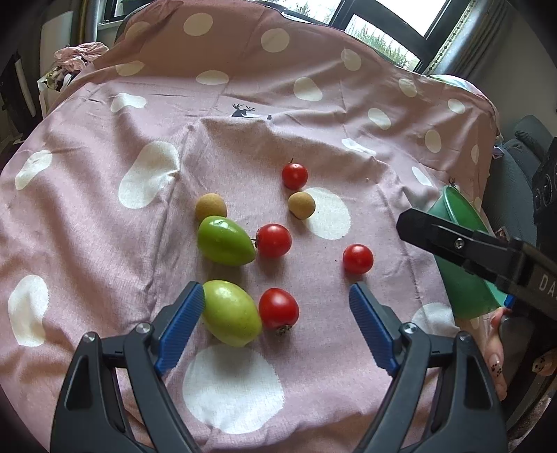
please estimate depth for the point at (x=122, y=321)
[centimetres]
8.6 cm.
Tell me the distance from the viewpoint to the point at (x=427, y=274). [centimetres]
19.2 cm.
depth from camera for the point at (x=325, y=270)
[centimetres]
18.8 cm.
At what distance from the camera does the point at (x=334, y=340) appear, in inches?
6.0 in.
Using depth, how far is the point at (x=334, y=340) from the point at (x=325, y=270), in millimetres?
64 mm.
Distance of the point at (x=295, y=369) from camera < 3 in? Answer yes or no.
No.
